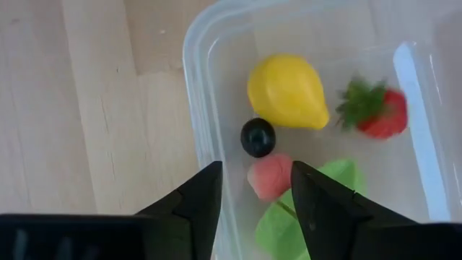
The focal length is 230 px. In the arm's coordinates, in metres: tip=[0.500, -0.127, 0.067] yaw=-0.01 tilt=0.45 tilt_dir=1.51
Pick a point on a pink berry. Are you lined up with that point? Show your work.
Pink berry: pixel (269, 177)
Where the gripper would land: (244, 166)
Gap right in the picture ≈ 0.013 m
Gap up in the picture ≈ -0.005 m
Picture right, in the arm's axes = (cos(yaw), sin(yaw)) = (cos(-0.01), sin(-0.01)) = (1.000, -0.010)
Picture up, in the arm's axes = (-sin(yaw), cos(yaw)) = (0.010, 1.000)
Move = gap right × picture right + gap up × picture up = 0.013 × (1.000, -0.010) + (-0.005) × (0.010, 1.000) = (0.013, -0.005) m
Goal = tip + move = (0.500, -0.127) + (0.013, -0.005) = (0.513, -0.132) m
Length of the move = √(0.013² + (-0.005)²) = 0.014 m
Lined up (within 0.02 m)? 0.014 < 0.02, so yes
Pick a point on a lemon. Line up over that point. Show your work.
Lemon: pixel (286, 92)
Where the gripper would land: (244, 166)
Gap right in the picture ≈ 0.022 m
Gap up in the picture ≈ 0.044 m
Picture right, in the arm's axes = (cos(yaw), sin(yaw)) = (cos(-0.01), sin(-0.01)) = (1.000, -0.010)
Picture up, in the arm's axes = (-sin(yaw), cos(yaw)) = (0.010, 1.000)
Move = gap right × picture right + gap up × picture up = 0.022 × (1.000, -0.010) + 0.044 × (0.010, 1.000) = (0.022, 0.044) m
Goal = tip + move = (0.500, -0.127) + (0.022, 0.044) = (0.522, -0.083) m
Length of the move = √(0.022² + 0.044²) = 0.049 m
Lined up before moving (within 0.02 m)? 0.049 ≥ 0.02, so no
